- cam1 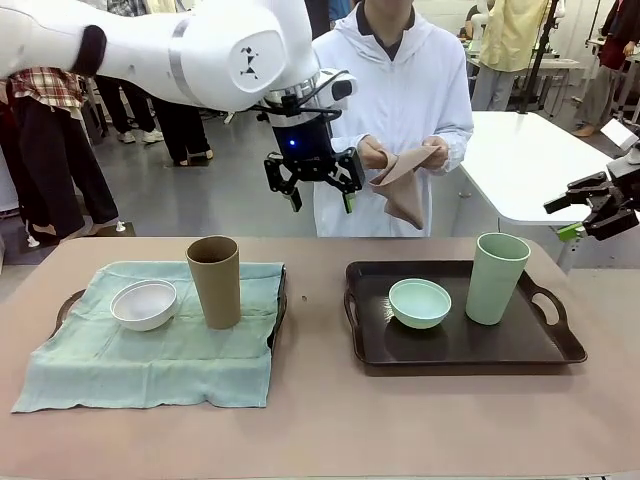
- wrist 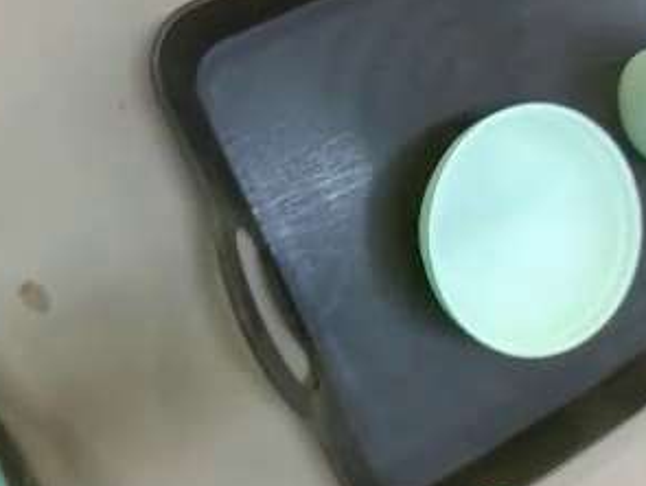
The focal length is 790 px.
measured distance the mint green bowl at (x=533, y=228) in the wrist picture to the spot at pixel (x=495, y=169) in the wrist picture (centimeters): 3.5
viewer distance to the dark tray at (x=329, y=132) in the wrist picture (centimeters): 39.4
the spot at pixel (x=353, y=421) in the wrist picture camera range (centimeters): 40.8
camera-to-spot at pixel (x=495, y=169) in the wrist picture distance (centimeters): 38.6
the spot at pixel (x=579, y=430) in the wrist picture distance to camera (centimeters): 42.3
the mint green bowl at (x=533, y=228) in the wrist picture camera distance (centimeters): 39.1
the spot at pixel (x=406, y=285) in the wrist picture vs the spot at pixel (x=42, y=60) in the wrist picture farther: spot at pixel (x=406, y=285) in the wrist picture
